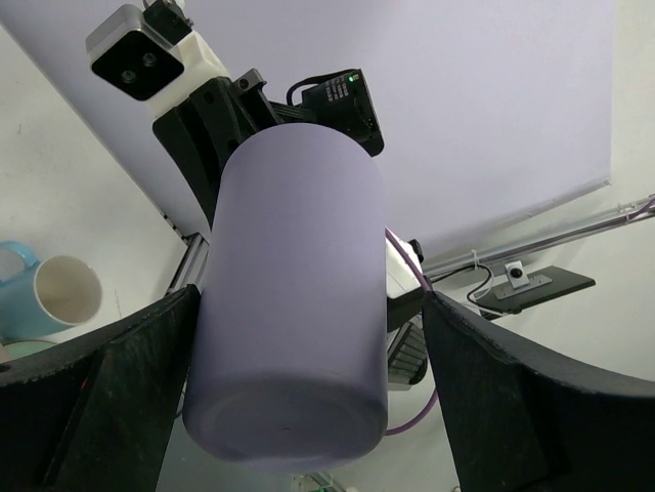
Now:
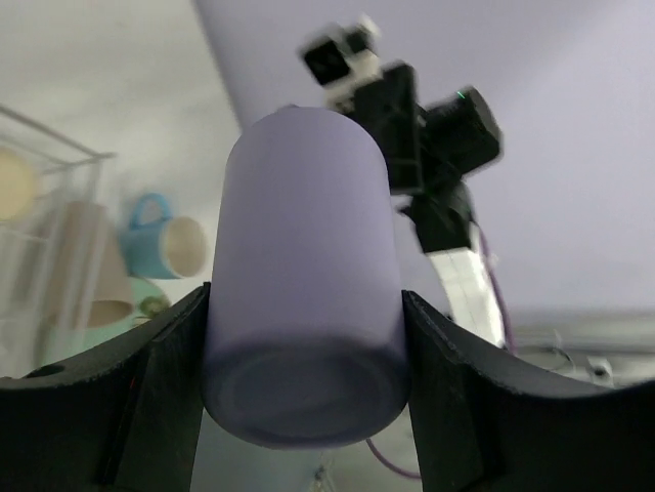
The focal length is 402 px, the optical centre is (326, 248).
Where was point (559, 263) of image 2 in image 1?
[457, 187]
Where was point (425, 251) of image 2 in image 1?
hidden
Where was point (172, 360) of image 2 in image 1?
on the gripper
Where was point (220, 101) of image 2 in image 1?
[62, 112]
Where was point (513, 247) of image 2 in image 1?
[413, 184]
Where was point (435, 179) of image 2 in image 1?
hidden
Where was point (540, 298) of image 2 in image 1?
[450, 224]
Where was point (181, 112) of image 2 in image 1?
[15, 136]
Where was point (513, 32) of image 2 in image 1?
out of view
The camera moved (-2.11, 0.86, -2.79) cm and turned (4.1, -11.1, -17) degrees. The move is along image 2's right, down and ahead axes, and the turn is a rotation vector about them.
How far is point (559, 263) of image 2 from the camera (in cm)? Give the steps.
In image 1: (457, 187)
Lens distortion: small
With the camera's turn undone = (457, 187) rotated by (-4.1, 11.1, 17) degrees = (557, 268)
Disparity in y = 268 − 263 = 5 px, too small to triangulate
Depth by eye ≈ 80.6 cm
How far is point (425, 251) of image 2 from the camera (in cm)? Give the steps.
In image 1: hidden, so can't triangulate
Depth by eye ≈ 44.6 cm
